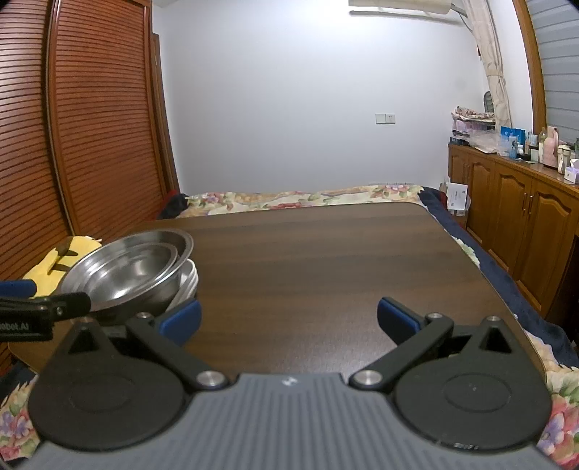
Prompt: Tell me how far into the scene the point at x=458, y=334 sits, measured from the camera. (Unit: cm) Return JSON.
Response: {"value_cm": 7}

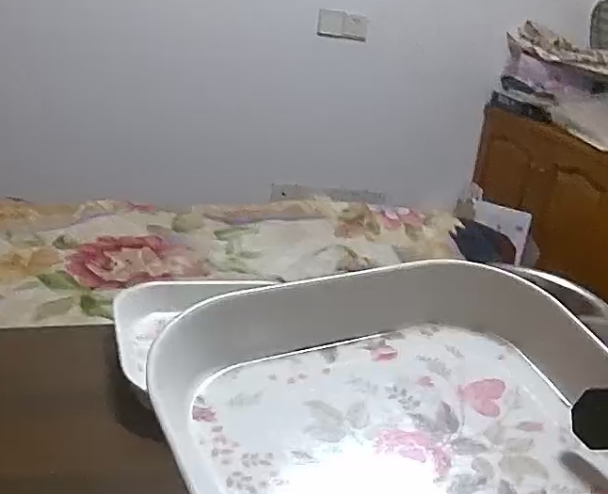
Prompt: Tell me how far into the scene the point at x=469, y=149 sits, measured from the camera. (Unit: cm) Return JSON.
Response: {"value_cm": 260}

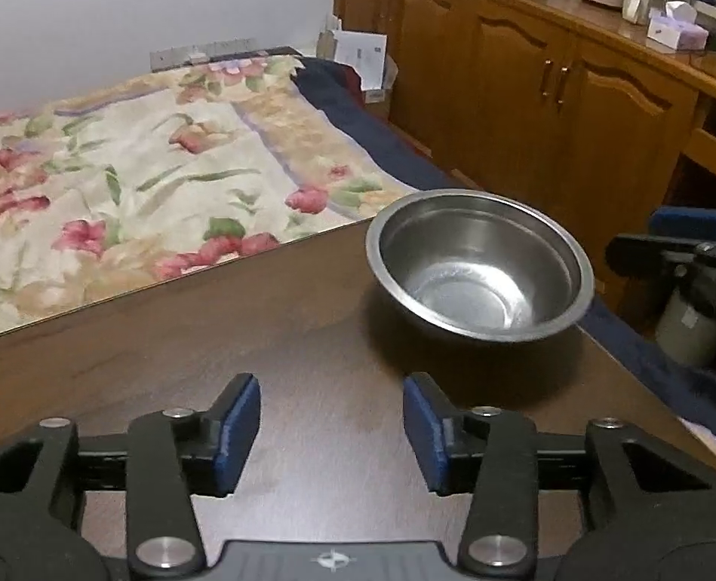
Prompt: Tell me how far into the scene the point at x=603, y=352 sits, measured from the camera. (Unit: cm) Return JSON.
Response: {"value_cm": 32}

